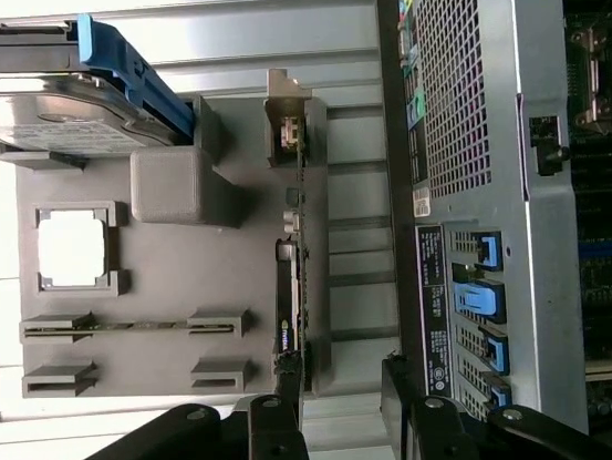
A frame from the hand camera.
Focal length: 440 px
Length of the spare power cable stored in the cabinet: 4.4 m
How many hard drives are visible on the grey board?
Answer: One hard drive.
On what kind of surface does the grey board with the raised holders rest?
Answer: It rests on a light-coloured, ridged surface.
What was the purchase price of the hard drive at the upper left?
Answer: The photo cannot show that.
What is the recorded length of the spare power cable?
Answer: The spare power cable is recorded as 4.4 m long.
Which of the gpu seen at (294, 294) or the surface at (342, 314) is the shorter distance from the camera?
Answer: the gpu seen at (294, 294)
